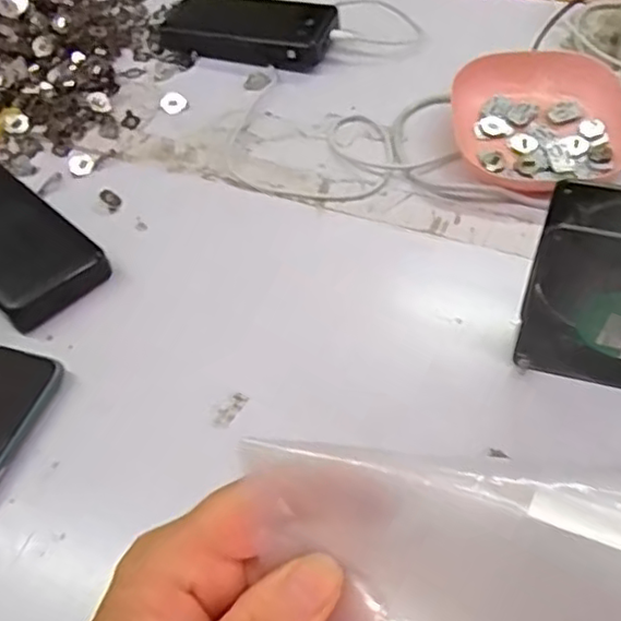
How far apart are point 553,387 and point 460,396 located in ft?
0.187

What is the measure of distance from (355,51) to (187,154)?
19.1 cm

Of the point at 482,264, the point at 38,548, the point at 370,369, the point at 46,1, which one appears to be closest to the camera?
the point at 38,548

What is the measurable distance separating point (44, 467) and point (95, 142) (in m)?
0.294

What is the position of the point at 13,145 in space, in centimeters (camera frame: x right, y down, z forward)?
(-24.4, -13.6, 58.6)

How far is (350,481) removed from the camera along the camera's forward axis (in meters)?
0.203

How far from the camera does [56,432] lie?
1.343 feet

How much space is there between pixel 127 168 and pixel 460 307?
0.964 feet

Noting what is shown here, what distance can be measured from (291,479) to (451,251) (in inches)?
11.88

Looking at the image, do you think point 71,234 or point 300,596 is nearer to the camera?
point 300,596

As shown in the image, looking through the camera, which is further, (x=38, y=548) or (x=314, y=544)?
(x=38, y=548)

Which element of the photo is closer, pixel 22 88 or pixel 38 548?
pixel 38 548

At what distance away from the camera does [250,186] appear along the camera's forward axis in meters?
0.536

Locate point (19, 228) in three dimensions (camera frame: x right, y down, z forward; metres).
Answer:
(-0.188, -0.053, 0.459)

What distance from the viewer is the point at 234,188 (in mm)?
531

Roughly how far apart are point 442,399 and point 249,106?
0.322m

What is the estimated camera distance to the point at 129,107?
0.606m

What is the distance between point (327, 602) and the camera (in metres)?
0.199

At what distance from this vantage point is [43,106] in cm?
61.3

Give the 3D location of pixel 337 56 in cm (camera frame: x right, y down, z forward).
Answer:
(2.6, -23.2, 62.0)

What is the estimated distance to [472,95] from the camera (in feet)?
1.774

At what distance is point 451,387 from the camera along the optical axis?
410 millimetres

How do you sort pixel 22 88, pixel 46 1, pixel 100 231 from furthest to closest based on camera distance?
pixel 46 1, pixel 22 88, pixel 100 231
